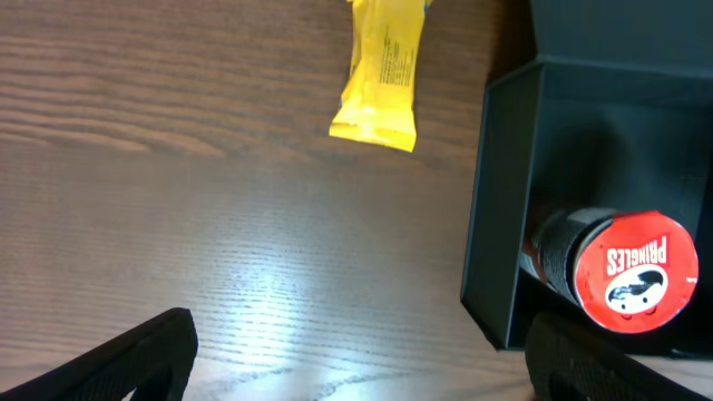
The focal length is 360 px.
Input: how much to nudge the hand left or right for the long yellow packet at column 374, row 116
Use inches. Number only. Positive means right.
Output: 0.5
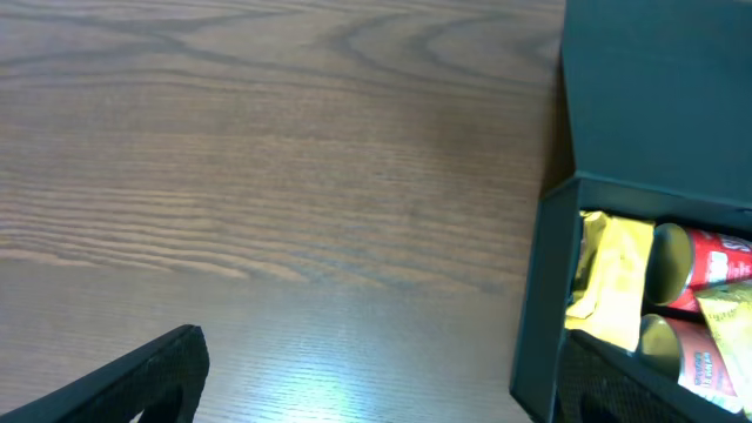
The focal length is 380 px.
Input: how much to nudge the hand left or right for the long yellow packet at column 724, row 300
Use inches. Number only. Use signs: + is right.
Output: 9.8
